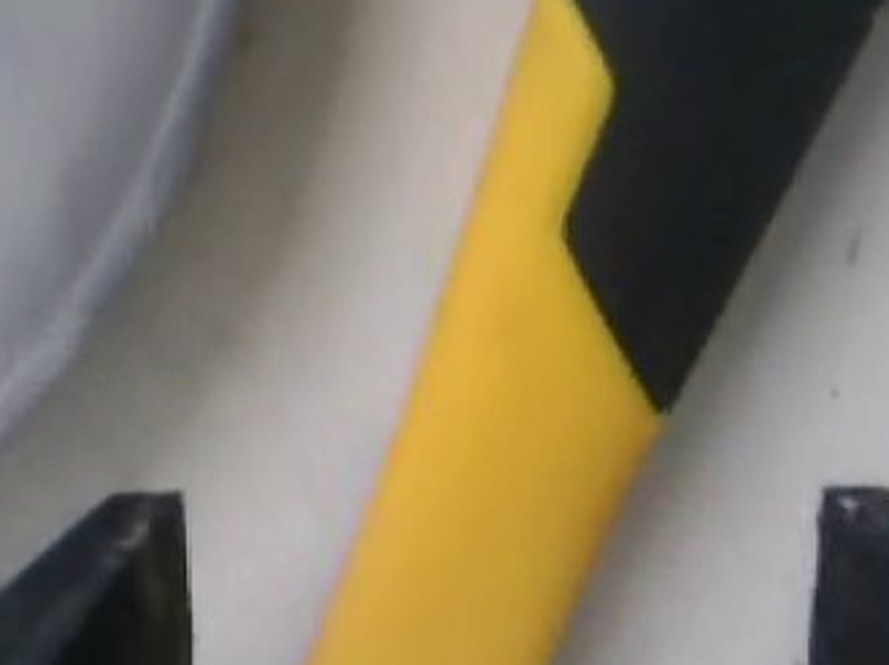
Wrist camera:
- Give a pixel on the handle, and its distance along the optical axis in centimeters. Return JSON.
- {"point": [498, 428], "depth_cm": 13.5}
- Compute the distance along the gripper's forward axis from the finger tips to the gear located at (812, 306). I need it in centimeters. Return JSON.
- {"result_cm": null}
